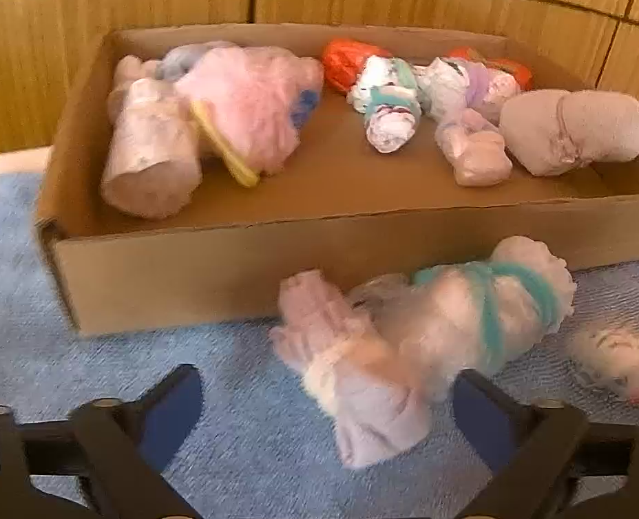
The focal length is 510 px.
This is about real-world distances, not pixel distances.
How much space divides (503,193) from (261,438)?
0.637 feet

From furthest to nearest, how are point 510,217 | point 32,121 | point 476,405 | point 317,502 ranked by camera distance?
point 32,121
point 510,217
point 317,502
point 476,405

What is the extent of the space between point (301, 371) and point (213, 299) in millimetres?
40

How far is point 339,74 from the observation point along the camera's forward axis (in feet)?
1.14

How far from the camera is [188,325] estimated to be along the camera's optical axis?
0.19 m

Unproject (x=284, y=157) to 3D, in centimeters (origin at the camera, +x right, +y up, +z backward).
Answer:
(-1.8, 5.2, -26.3)

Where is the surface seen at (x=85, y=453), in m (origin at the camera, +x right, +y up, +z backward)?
(-0.041, -0.034, -0.080)

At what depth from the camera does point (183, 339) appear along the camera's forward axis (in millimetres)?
190

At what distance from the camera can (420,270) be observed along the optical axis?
0.20m

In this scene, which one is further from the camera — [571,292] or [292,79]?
[292,79]

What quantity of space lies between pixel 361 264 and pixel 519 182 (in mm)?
156

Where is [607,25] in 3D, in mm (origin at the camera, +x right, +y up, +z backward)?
(283, 231, -413)

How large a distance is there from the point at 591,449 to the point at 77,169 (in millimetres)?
200

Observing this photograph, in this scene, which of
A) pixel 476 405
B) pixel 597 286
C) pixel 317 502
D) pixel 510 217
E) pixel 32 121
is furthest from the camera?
pixel 32 121

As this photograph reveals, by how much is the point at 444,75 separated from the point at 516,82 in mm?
56

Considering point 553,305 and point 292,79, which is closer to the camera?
point 553,305

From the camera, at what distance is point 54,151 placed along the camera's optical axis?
0.18 metres

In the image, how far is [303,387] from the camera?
18.1 centimetres

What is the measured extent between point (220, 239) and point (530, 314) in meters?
0.11

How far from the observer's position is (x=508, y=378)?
19.1cm

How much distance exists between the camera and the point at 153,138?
214 millimetres

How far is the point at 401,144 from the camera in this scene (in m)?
0.28

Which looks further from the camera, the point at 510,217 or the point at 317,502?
the point at 510,217
